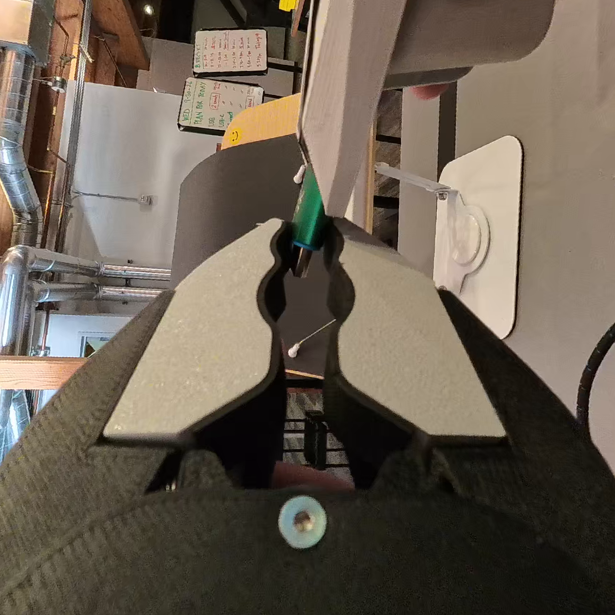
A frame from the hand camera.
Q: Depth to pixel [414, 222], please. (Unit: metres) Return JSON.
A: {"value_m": 0.636}
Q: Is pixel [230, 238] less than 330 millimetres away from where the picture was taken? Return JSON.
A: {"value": false}
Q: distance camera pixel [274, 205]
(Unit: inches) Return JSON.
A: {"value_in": 18.5}
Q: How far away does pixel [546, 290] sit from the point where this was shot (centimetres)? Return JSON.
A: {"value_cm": 36.7}
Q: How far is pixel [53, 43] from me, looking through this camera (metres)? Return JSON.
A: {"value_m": 3.507}
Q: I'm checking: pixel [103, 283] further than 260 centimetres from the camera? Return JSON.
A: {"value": true}
